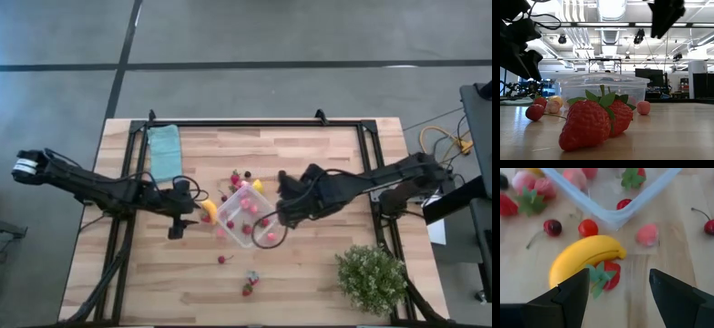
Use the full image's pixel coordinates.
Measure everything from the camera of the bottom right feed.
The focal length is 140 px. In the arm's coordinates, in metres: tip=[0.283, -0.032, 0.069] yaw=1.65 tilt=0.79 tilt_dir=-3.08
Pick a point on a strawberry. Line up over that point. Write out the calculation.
Strawberry: at (607, 276)
Going straight down, the gripper lands at: (616, 287)
Error right in the image ≈ -0.010 m
Error up in the image ≈ 0.009 m
Image right, in the arm's axes = (cos(yaw), sin(yaw)) = (cos(1.65), sin(1.65)) = (-0.079, 0.997)
Image up, in the arm's axes = (-sin(yaw), cos(yaw)) = (-0.997, -0.079)
Move = error right × image right + error up × image up = -0.010 × (-0.079, 0.997) + 0.009 × (-0.997, -0.079) = (-0.008, -0.011) m
New position = tip + move = (0.283, -0.032) + (-0.008, -0.011) = (0.275, -0.043) m
Length of the move = √((-0.008)² + (-0.011)²) = 0.014 m
Lined up before the move (within 0.02 m)? 0.014 < 0.02, so yes
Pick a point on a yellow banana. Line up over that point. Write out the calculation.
Yellow banana: at (586, 256)
Going straight down, the gripper lands at: (616, 287)
Error right in the image ≈ -0.033 m
Error up in the image ≈ 0.030 m
Image right, in the arm's axes = (cos(yaw), sin(yaw)) = (cos(1.65), sin(1.65)) = (-0.079, 0.997)
Image up, in the arm's axes = (-sin(yaw), cos(yaw)) = (-0.997, -0.079)
Move = error right × image right + error up × image up = -0.033 × (-0.079, 0.997) + 0.030 × (-0.997, -0.079) = (-0.027, -0.035) m
New position = tip + move = (0.283, -0.032) + (-0.027, -0.035) = (0.256, -0.067) m
Length of the move = √((-0.027)² + (-0.035)²) = 0.044 m
Lined up before the move (within 0.02 m)? 0.044 ≥ 0.02, so no
